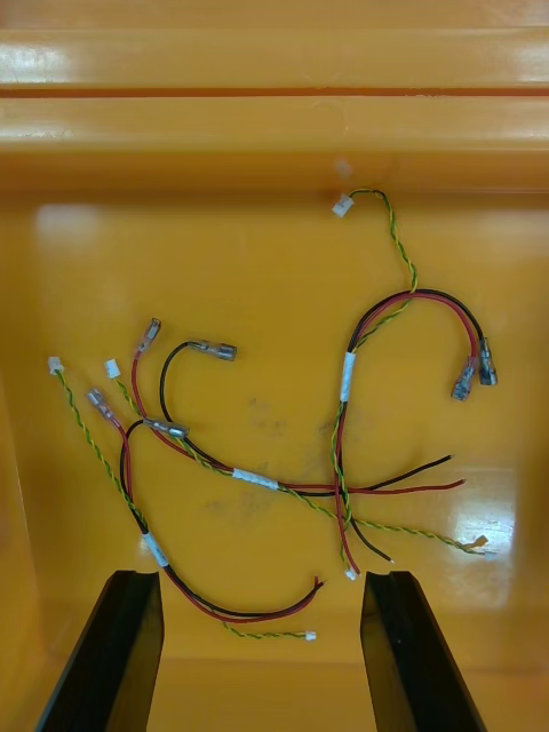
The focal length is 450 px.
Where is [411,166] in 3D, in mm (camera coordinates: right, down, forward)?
(49, -66, 149)

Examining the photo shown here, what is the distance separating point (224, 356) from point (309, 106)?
111 mm

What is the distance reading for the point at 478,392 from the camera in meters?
0.22

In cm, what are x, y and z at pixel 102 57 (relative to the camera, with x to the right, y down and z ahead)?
(-4.6, -8.7, 12.6)

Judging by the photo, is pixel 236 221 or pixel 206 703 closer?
pixel 236 221

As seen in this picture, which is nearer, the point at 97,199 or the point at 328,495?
the point at 97,199

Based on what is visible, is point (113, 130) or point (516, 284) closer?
point (113, 130)

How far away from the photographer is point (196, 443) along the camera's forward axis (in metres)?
0.23

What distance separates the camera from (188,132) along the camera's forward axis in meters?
0.13

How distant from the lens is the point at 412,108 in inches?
5.01

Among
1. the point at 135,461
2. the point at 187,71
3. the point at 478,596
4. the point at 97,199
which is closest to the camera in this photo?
the point at 187,71

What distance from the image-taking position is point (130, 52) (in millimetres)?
125

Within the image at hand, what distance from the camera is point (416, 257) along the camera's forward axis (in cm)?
20.0

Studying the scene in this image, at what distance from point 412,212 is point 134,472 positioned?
0.600 ft

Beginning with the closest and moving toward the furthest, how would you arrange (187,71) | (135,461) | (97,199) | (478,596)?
1. (187,71)
2. (97,199)
3. (135,461)
4. (478,596)

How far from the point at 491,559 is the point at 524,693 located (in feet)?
0.29

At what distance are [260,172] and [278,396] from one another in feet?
0.34

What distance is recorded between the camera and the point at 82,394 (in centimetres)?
22.1

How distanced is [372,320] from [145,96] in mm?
129

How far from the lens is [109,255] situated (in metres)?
0.20

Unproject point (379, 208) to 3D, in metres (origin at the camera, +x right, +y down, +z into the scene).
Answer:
(0.049, -0.068, 0.195)

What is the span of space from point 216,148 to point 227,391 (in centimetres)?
11.6

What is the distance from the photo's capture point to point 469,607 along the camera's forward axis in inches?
9.95
